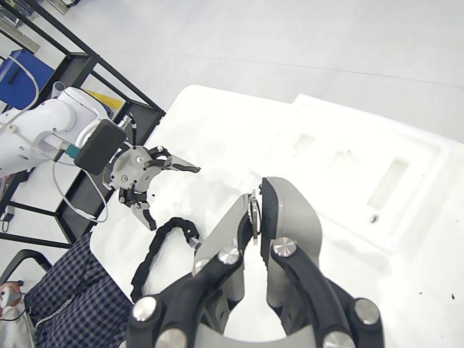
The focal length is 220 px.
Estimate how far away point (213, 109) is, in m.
0.63
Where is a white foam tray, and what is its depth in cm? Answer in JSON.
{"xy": [366, 171], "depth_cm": 37.8}
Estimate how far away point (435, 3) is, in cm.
112.2
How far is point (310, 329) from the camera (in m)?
0.06
